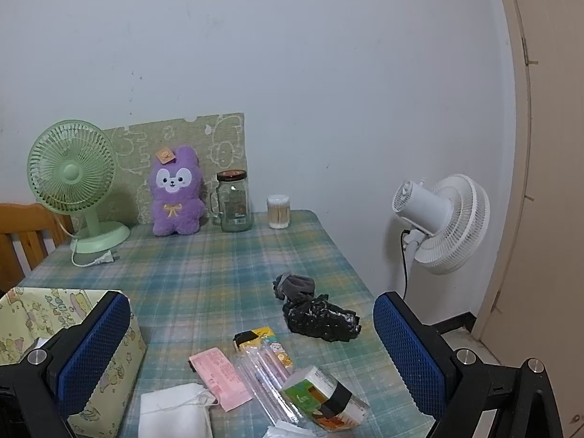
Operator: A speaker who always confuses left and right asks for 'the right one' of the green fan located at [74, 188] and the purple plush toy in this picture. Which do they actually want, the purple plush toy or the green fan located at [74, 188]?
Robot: The green fan
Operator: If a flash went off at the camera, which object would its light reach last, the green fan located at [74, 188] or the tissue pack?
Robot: The green fan
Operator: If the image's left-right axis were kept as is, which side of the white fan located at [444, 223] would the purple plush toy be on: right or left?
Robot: Left
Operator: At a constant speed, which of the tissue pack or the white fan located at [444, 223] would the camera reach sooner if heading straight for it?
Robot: The tissue pack
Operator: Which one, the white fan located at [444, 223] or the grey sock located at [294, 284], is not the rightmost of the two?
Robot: The grey sock
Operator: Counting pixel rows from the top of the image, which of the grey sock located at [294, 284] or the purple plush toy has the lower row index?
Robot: The purple plush toy
